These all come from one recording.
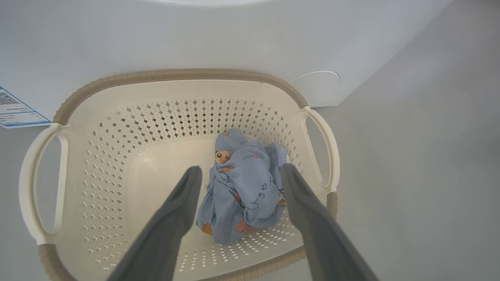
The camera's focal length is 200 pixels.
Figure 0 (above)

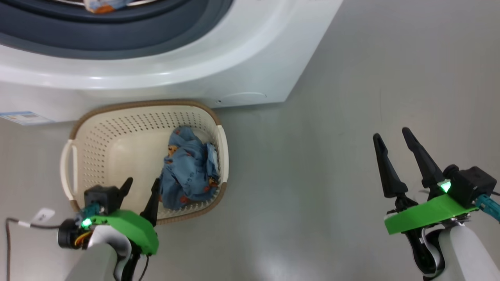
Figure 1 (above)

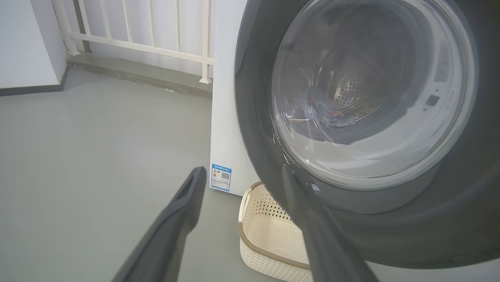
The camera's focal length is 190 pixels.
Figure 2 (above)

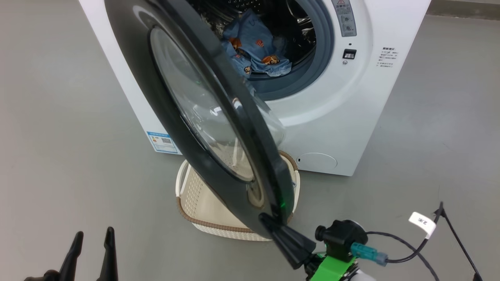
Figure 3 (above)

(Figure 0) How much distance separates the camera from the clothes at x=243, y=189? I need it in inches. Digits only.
10
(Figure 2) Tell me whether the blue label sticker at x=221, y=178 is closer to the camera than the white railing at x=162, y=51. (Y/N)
Y.
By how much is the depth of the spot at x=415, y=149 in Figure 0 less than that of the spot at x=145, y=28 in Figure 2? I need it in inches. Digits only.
35
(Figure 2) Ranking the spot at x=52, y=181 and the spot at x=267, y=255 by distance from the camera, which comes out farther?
spot at x=52, y=181
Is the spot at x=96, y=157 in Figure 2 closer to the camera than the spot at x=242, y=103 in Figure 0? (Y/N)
N.
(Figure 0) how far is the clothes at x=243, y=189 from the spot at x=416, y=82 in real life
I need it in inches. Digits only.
24
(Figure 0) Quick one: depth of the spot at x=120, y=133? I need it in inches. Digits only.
12
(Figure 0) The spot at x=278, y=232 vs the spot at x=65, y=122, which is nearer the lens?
spot at x=65, y=122
